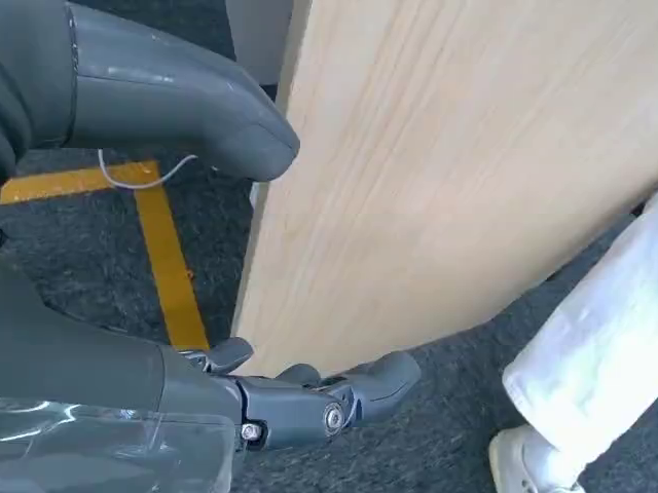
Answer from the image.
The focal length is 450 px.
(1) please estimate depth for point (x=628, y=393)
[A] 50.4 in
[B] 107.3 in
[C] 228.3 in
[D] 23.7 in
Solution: [D]
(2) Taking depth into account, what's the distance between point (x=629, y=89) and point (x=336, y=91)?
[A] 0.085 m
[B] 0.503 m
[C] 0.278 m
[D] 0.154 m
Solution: [C]
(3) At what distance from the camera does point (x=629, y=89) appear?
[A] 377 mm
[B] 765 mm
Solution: [A]
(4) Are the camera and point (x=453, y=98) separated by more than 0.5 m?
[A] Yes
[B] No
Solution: [B]
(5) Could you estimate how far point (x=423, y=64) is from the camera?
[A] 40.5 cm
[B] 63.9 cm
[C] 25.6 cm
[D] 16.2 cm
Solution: [C]
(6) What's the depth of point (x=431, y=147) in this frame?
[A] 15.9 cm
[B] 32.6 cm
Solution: [B]
